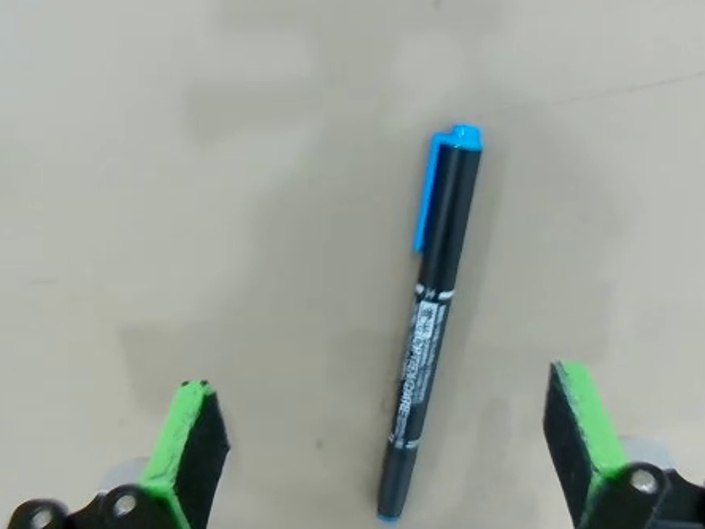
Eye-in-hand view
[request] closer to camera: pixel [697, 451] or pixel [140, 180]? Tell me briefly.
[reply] Closer: pixel [140, 180]
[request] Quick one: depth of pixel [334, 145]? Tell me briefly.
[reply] The depth is 0.154 m.
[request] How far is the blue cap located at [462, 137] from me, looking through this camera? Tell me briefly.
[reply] Somewhere near 0.146 m.
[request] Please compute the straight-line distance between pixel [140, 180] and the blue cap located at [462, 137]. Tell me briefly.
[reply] The distance is about 0.089 m.
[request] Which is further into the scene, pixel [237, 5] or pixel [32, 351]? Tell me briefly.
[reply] Pixel [32, 351] is farther.
